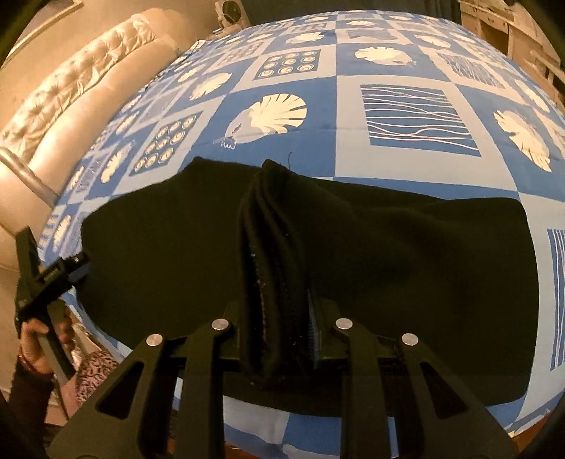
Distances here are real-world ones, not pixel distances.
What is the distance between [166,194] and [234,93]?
10.76 inches

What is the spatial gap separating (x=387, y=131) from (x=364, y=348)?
238mm

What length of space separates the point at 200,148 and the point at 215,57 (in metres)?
0.710

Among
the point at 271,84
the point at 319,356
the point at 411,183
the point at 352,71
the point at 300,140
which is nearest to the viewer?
the point at 319,356

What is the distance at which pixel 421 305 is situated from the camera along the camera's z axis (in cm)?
11.5

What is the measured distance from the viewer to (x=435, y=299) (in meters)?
0.113

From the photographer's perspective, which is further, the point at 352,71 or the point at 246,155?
the point at 352,71

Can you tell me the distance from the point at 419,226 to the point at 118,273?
31.9 cm

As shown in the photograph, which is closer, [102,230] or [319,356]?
[319,356]

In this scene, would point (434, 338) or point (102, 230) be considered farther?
point (102, 230)

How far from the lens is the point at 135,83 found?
827mm

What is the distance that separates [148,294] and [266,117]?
0.278 meters

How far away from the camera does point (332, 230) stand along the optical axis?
0.467ft

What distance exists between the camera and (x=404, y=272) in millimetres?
126

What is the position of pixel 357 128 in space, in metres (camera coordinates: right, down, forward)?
(0.090, -0.119, 0.230)

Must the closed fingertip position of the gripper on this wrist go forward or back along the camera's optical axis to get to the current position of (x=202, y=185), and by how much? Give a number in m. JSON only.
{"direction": "forward", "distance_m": 0.099}

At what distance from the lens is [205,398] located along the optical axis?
4.0 cm

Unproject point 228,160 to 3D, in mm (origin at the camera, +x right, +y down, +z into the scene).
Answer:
(-71, -87, 266)

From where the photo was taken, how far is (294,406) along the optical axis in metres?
0.108

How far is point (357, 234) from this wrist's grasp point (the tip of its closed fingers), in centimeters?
6.0

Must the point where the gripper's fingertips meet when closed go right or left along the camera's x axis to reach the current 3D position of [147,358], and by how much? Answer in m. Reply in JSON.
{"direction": "left", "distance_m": 0.046}

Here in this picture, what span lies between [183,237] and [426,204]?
22.6 cm

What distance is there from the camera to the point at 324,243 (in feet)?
0.456

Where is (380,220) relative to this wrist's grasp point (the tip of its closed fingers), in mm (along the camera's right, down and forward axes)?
(69, -42, 17)

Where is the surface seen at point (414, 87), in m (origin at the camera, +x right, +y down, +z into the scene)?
(0.211, -0.226, 0.247)

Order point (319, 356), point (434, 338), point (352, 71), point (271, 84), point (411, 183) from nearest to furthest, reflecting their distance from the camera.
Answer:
1. point (319, 356)
2. point (434, 338)
3. point (411, 183)
4. point (352, 71)
5. point (271, 84)

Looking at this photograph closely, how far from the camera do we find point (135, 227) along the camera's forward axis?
23.9 centimetres
